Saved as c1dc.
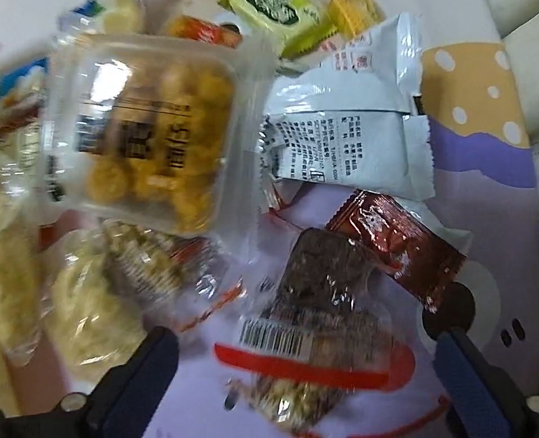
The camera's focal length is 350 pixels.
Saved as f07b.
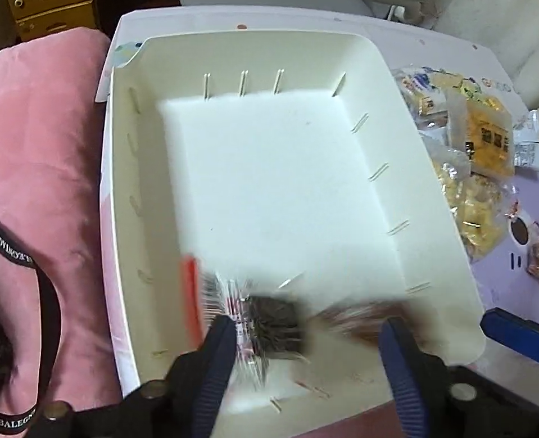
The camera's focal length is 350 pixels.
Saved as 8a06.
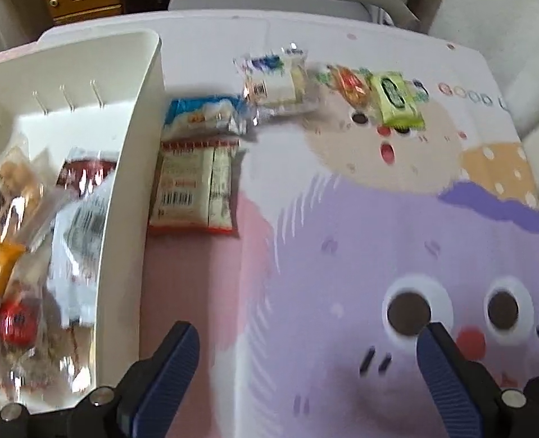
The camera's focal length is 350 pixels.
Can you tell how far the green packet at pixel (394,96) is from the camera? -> 322 millimetres
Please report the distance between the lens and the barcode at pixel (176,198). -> 271 millimetres
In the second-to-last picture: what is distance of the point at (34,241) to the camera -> 383 millimetres
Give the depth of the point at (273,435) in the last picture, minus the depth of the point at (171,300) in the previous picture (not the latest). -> -54 millimetres
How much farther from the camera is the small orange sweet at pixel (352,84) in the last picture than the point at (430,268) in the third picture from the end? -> 140 millimetres
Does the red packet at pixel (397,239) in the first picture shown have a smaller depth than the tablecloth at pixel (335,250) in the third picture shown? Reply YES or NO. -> YES
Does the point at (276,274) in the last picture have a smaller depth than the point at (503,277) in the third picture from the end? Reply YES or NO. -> NO
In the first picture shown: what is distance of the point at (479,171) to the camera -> 189 millimetres
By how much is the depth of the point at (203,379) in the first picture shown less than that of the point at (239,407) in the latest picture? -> 48 millimetres
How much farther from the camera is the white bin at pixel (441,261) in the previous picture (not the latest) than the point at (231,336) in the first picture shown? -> 82 millimetres
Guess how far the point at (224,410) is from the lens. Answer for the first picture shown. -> 174 millimetres
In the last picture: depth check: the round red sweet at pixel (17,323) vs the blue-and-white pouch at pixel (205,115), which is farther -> the blue-and-white pouch
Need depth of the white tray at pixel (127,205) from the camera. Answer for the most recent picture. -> 216 millimetres
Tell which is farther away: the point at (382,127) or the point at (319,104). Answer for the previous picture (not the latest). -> the point at (319,104)
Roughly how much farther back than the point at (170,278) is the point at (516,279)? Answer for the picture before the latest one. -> 65 millimetres
